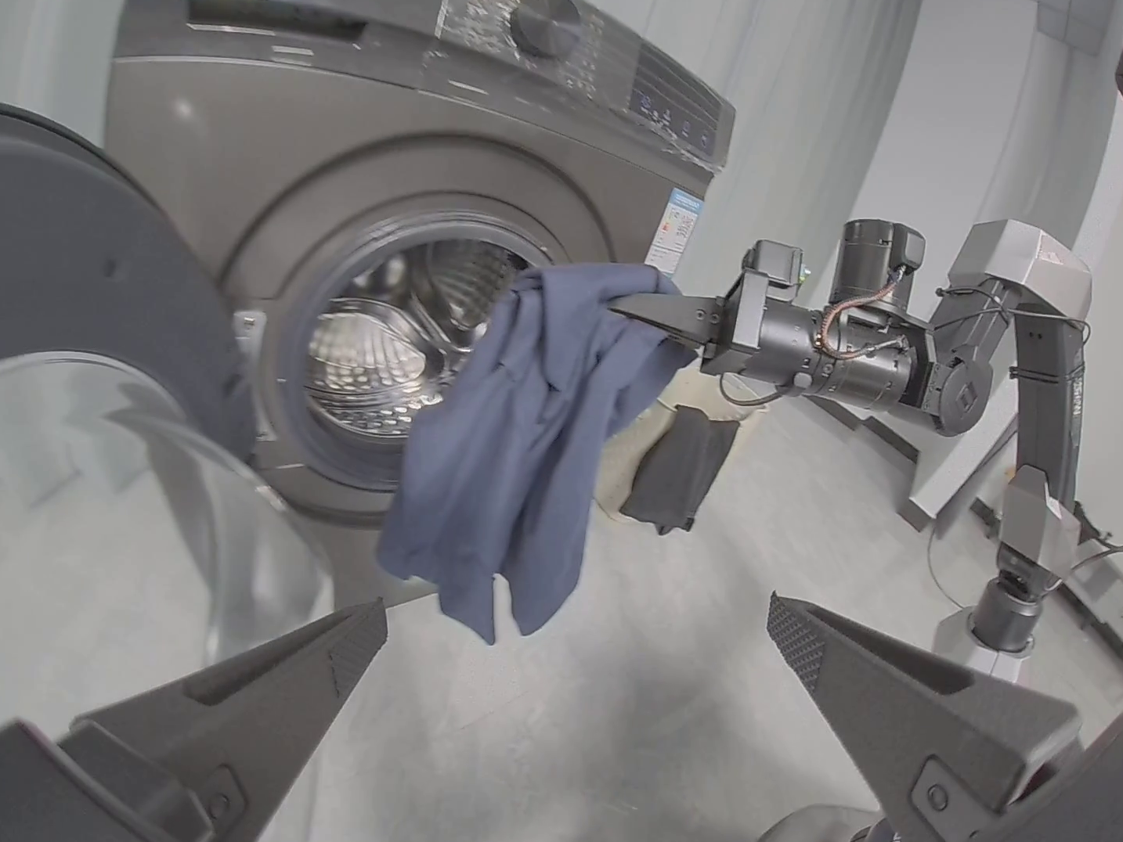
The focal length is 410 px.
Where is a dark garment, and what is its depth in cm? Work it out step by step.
Location: (676, 475)
Edges: (651, 523), (706, 414)
Size in the image = √((706 - 651)² + (523 - 414)²) = 122 px
Real size ≈ 25.7 cm
Depth = focal length × real size / size in the image = 410 × 25.7 / 122 = 86.4 cm
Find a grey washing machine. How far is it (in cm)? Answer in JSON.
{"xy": [373, 120], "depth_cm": 23.8}
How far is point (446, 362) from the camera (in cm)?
75.6
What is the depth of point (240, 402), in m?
0.25
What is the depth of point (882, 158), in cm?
170.7
